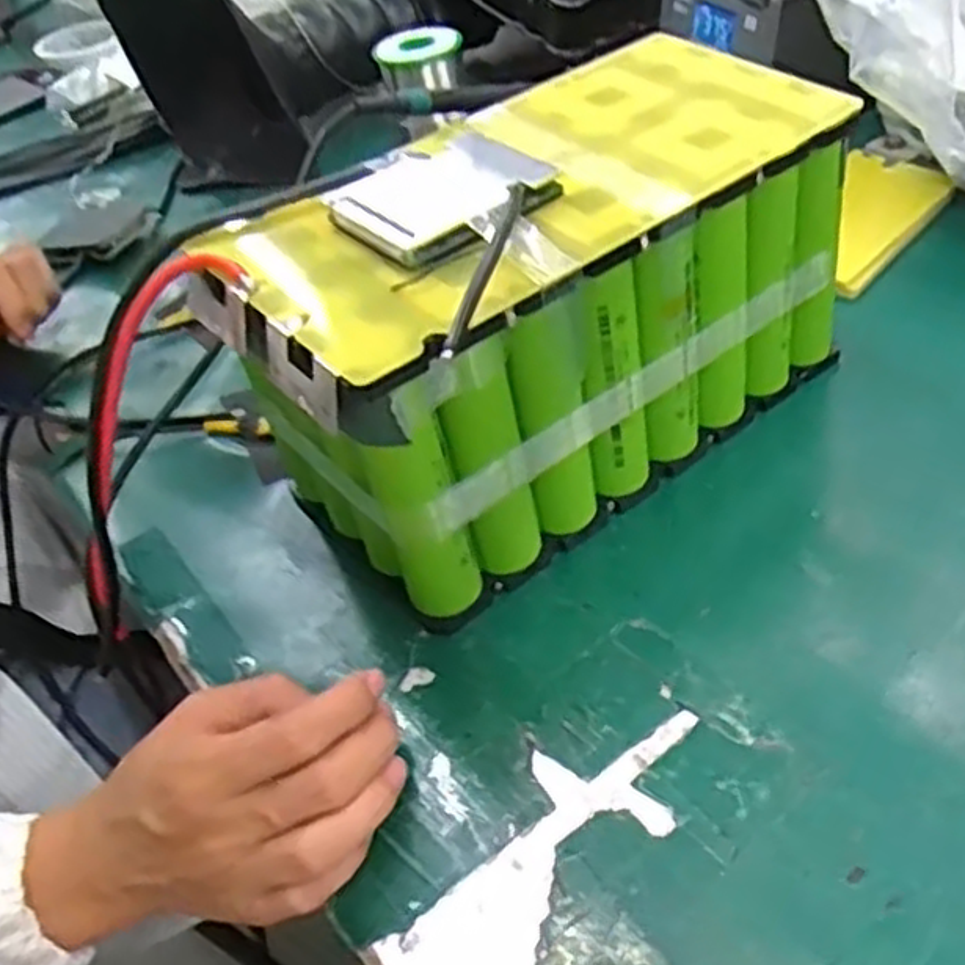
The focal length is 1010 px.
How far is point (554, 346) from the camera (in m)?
0.420
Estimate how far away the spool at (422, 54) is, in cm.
79.7
